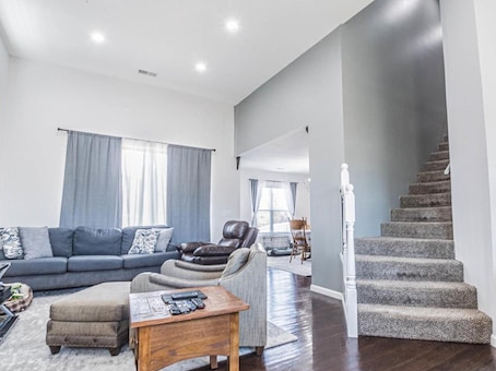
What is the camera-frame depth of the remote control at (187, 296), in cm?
177.2
